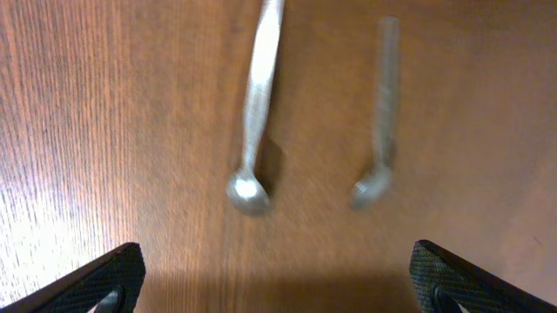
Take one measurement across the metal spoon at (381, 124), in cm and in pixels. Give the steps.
True size ≈ 12.5 cm
Opposite edges: (369, 203), (398, 20)
Apparent size = √((398 - 369)² + (203 - 20)²) = 185 px
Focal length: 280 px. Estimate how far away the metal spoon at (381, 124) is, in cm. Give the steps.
Depth = focal length · true size / apparent size = 280 · 12.5 / 185 = 18.9 cm
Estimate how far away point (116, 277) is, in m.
0.08
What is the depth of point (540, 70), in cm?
20.3
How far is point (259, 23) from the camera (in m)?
0.15
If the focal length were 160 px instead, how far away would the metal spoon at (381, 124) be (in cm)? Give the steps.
Depth = focal length · true size / apparent size = 160 · 12.5 / 185 = 10.8 cm
